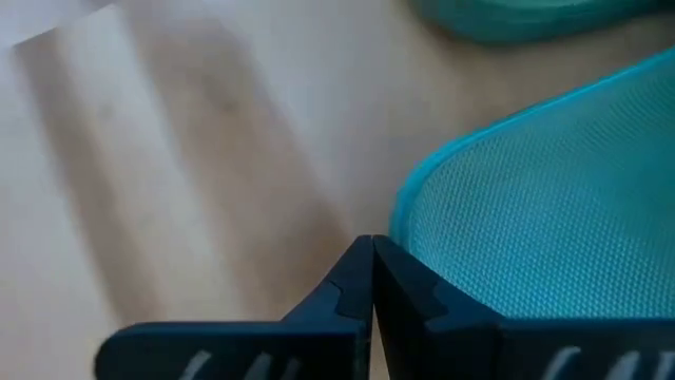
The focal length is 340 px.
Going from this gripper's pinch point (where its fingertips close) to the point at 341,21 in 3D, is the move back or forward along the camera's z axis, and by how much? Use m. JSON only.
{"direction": "forward", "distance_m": 0.020}

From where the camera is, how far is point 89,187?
0.124 m

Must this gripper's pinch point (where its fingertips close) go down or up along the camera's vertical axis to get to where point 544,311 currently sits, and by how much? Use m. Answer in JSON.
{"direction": "down", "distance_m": 0.020}

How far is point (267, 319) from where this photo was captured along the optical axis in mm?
119

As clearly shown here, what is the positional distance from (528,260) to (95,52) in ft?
0.569

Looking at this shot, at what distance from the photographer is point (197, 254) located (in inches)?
4.78

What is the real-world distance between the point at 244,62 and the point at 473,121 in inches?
3.45

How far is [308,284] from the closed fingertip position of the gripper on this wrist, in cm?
3.0

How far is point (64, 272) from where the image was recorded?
0.121m

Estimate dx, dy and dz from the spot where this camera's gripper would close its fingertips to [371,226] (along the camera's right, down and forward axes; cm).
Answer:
(-0.1, -0.6, 1.3)

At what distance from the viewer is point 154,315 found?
119 mm

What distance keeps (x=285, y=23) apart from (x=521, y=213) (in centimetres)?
10.9

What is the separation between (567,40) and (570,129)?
38mm

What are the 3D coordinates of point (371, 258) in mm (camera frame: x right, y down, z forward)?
(7, 17, 87)

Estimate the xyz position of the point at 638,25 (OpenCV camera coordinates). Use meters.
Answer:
(0.112, -0.063, 0.130)

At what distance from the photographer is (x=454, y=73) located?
0.127 metres

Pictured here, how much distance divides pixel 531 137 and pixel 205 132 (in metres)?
0.116

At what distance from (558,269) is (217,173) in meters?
0.121

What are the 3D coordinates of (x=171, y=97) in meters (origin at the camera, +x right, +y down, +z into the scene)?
(-0.065, -0.035, 0.127)

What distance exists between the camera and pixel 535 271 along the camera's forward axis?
111 mm

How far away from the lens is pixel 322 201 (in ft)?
0.403

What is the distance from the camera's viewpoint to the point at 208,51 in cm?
12.9
